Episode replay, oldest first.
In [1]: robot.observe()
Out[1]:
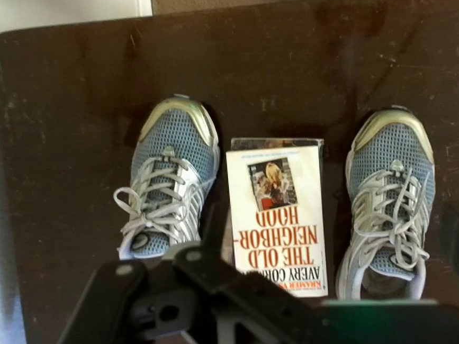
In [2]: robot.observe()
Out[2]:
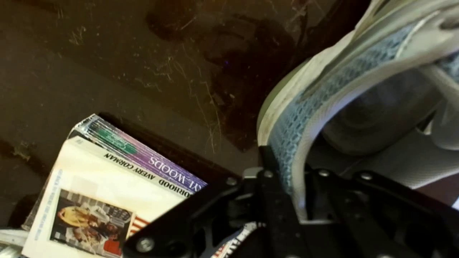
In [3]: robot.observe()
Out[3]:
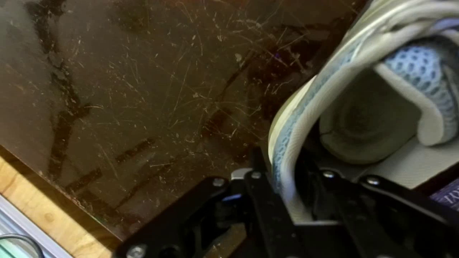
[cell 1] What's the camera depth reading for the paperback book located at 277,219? The depth is 44.5 cm.
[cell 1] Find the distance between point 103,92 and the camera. Looks like 52.5 cm.
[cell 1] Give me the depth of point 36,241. Estimated at 56.5 cm.
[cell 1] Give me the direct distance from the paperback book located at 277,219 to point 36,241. Best guess: 34.5 cm.
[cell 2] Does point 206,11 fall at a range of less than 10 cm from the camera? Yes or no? No
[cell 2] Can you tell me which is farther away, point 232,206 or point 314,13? Point 314,13, I'd say.
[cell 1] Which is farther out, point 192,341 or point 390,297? Farther: point 390,297
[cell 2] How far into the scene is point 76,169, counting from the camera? About 18.8 cm from the camera.
